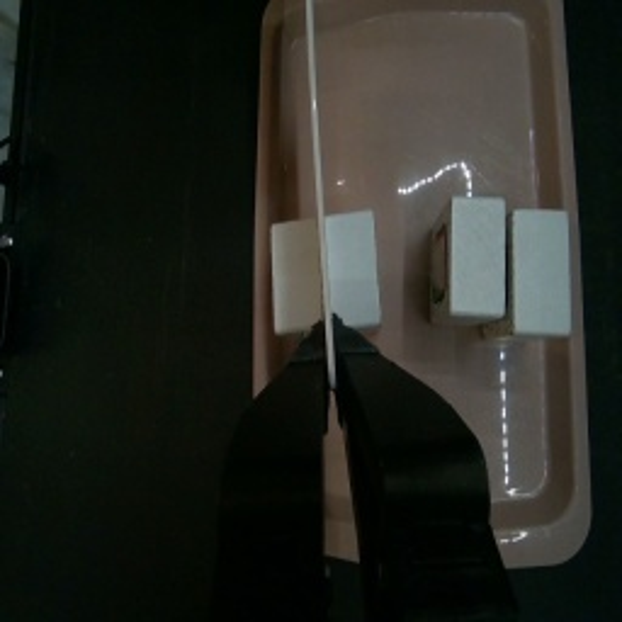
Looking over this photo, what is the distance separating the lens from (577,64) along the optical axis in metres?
0.198

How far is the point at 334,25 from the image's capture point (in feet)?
0.690

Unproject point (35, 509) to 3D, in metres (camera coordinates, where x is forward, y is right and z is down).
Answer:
(0.202, -0.149, 0.080)

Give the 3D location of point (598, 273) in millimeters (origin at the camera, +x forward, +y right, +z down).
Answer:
(188, 142, -13)

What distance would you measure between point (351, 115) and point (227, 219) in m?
0.079

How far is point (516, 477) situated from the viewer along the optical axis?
0.598 feet

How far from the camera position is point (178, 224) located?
20.9 cm

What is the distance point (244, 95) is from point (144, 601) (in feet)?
0.680

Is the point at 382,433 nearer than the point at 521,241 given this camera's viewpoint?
Yes

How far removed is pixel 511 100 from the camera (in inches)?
7.80

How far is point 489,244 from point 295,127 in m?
0.110

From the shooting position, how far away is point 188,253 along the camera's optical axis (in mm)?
207

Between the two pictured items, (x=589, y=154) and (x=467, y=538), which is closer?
(x=467, y=538)

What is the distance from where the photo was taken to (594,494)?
17.9 centimetres

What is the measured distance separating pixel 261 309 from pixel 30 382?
0.443 feet

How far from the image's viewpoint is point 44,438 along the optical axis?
205mm
